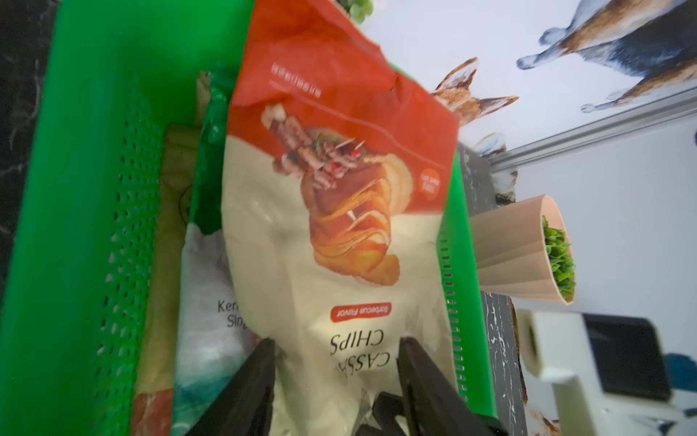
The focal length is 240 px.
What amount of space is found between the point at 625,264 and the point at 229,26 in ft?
2.188

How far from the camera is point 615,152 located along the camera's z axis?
1.506 feet

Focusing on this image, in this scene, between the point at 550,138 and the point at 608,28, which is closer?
the point at 608,28

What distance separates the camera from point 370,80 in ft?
0.529

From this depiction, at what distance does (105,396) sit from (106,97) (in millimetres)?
103

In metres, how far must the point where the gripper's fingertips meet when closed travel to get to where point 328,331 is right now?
0.032

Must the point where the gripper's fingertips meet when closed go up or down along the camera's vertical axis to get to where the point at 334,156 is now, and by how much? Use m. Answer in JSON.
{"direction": "up", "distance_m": 0.081}

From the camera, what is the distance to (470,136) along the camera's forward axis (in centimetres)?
51.5

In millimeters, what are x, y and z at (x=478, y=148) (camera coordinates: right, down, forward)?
(314, -139, 558)

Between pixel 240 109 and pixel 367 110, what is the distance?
0.081 metres

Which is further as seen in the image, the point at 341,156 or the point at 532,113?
the point at 532,113

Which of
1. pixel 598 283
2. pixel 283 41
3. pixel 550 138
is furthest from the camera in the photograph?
pixel 550 138

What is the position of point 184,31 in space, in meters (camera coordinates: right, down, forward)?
(-0.081, -0.088, 0.126)

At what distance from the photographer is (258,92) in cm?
12.2

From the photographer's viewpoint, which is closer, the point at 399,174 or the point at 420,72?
the point at 399,174

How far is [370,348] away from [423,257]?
8.2 cm

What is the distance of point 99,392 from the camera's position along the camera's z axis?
83 millimetres

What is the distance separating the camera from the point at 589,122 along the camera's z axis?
46.6 centimetres

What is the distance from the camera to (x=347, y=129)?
0.501ft

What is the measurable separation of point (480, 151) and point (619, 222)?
0.883ft

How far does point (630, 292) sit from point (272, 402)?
2.067ft

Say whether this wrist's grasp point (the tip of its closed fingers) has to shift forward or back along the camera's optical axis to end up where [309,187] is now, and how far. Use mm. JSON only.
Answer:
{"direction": "forward", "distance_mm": 35}

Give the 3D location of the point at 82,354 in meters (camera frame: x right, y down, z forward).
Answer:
(-0.081, 0.042, 0.076)

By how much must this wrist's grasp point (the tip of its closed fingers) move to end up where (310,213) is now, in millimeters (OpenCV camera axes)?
(-16, -50, 35)

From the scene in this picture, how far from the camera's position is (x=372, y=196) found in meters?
0.160

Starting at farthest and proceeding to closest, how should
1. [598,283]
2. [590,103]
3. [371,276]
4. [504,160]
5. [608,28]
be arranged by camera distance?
[504,160] → [598,283] → [590,103] → [608,28] → [371,276]

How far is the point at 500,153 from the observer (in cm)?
57.8
